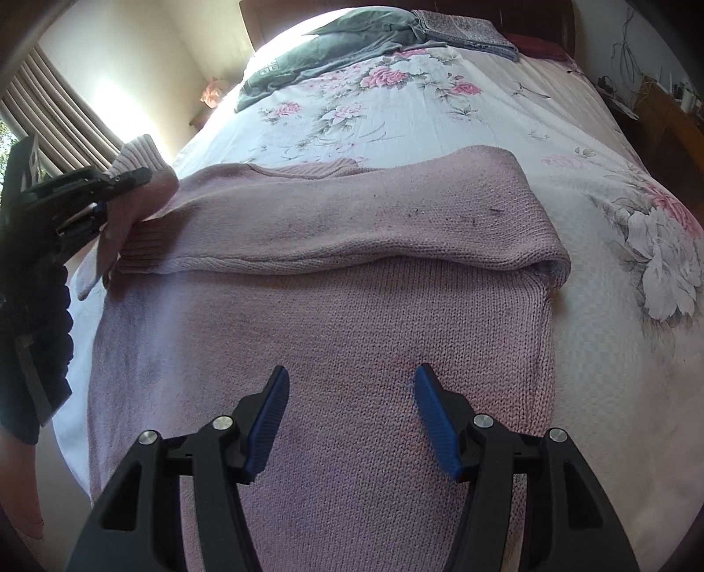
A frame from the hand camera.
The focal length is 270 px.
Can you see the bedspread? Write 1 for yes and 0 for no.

1

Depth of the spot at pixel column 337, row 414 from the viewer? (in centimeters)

12.0

